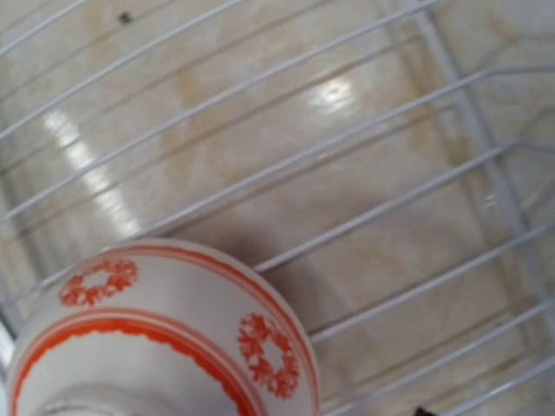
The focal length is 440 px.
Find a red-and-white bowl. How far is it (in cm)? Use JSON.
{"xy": [166, 325], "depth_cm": 11.2}
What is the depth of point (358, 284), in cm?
17.5
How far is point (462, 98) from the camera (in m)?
0.170
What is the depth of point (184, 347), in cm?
11.0
